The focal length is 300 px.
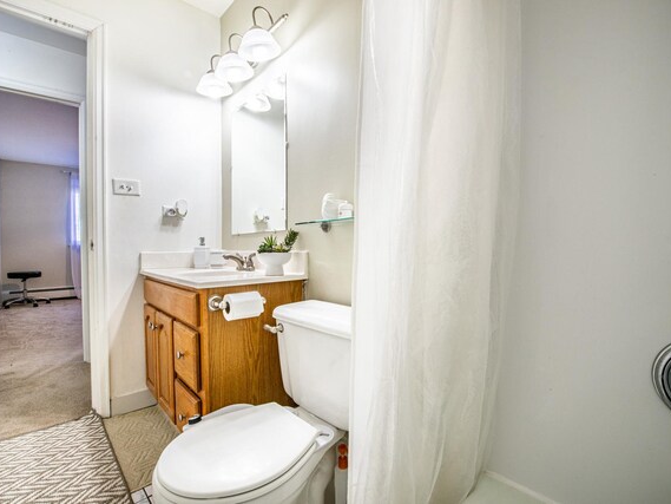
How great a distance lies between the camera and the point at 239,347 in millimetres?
1186

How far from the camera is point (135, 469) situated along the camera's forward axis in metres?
1.26

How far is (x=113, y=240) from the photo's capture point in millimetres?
1709

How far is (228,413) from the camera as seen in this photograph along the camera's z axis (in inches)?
38.9

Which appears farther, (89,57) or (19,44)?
(19,44)

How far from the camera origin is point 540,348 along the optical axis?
0.80 metres

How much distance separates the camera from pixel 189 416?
1.24m

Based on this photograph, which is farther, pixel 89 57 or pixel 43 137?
pixel 43 137

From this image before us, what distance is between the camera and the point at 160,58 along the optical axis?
1872 mm

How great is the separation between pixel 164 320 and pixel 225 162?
1137 millimetres

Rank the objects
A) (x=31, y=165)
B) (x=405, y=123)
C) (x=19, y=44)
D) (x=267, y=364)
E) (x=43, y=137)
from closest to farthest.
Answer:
(x=405, y=123) → (x=267, y=364) → (x=19, y=44) → (x=43, y=137) → (x=31, y=165)

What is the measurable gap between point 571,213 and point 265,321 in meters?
1.08

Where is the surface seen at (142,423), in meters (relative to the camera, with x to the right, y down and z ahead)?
(-1.05, 0.93, 1.62)

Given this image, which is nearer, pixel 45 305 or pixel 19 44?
pixel 19 44

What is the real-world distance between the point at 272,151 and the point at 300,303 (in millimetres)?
920

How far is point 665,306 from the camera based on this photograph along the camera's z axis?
65cm

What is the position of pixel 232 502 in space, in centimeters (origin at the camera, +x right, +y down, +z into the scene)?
(-23, 56, 68)

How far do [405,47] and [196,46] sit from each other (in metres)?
2.01

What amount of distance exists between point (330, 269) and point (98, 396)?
154cm

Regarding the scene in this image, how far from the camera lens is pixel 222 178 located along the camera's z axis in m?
2.12

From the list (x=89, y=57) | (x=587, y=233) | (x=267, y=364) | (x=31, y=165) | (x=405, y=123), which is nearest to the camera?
(x=405, y=123)

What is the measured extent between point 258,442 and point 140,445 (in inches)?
39.6

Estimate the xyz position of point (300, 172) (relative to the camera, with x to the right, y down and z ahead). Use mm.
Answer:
(-180, -399, 1520)
